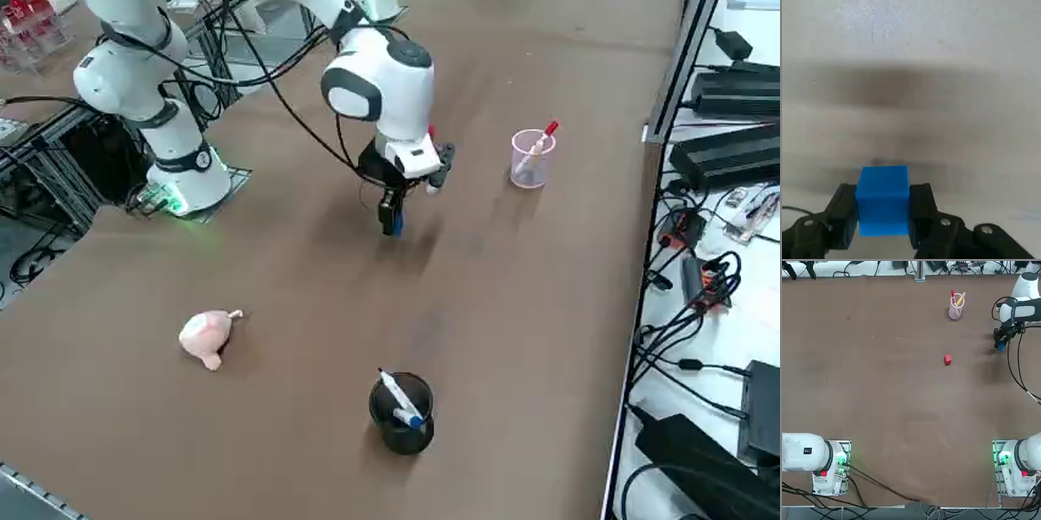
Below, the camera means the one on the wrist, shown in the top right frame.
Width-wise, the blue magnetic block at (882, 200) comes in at 2.9 centimeters.
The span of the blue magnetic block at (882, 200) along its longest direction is 4.3 centimeters.
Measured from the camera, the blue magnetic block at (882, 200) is 12.3 centimeters away.
